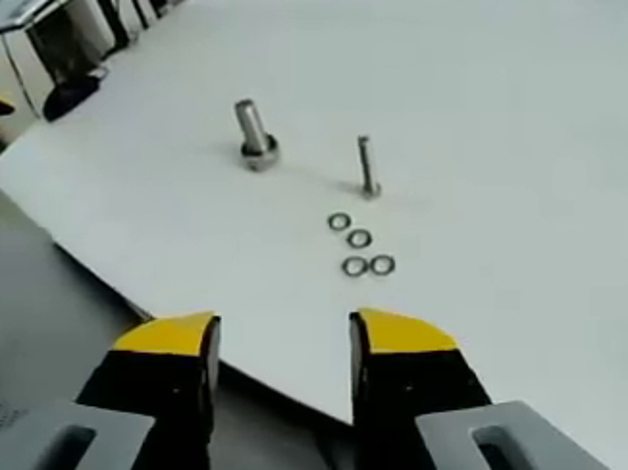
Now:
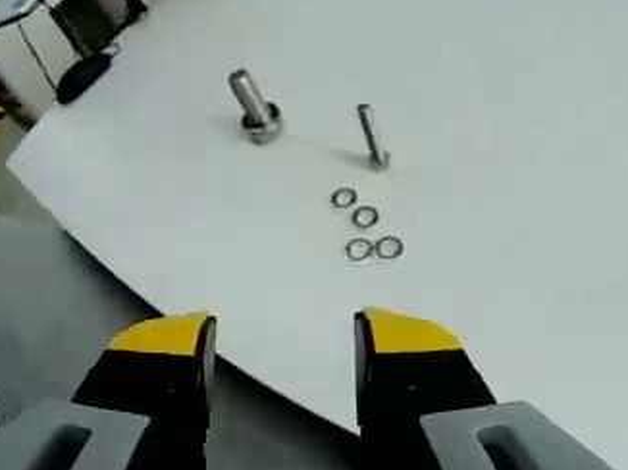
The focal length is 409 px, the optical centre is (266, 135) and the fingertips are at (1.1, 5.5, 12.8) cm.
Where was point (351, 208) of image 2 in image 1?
[346, 231]
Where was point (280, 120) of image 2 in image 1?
[277, 150]
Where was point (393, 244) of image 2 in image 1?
[387, 262]
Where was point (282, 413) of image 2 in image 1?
[282, 413]
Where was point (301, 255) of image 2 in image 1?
[299, 271]
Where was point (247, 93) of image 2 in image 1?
[250, 122]
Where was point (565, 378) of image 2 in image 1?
[548, 376]
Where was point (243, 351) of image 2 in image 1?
[242, 357]
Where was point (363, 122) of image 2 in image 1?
[361, 153]
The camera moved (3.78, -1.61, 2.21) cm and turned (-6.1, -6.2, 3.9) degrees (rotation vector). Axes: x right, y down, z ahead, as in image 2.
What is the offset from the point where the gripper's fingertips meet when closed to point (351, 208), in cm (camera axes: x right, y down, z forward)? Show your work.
Match in image 1: (346, 231)
Lens distortion: small
Without the rotation = (346, 231) rotated by (6.1, 6.2, -3.9) degrees = (396, 181)
Shift in x = 396 - 351 = 45 px
Pixels from centre = 396 - 266 = 130 px
Depth = (focal length · move right - pixels from centre · move ahead) / shift = (409 · 3.78 - 130 · 2.21) / 45 = (1546.02 - 287.3) / 45 = 1258.72 / 45 = 28.0 cm
Right of the camera ≈ 6.0 cm
Down from the camera ≈ 5.1 cm
From the fingertips = (right, down, depth) - fingertips = (6.0, 5.1, 28.0) - (1.1, 5.5, 12.8) = (4.9, -0.4, 15.2) cm
Would closing now pinch that exact spot? no
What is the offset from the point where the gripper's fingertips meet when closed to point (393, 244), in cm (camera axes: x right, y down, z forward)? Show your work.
Match in image 1: (387, 262)
Lens distortion: small
Without the rotation = (387, 262) rotated by (6.1, 6.2, -3.9) degrees = (440, 210)
Shift in x = 440 - 393 = 47 px
Pixels from centre = 440 - 266 = 174 px
Depth = (focal length · move right - pixels from centre · move ahead) / shift = (409 · 3.78 - 174 · 2.21) / 47 = (1546.02 - 384.54) / 47 = 1161.48 / 47 = 24.7 cm
Right of the camera ≈ 8.1 cm
Down from the camera ≈ 7.0 cm
From the fingertips = (right, down, depth) - fingertips = (8.1, 7.0, 24.7) - (1.1, 5.5, 12.8) = (7.0, 1.5, 11.9) cm
Would closing now pinch that exact spot? no
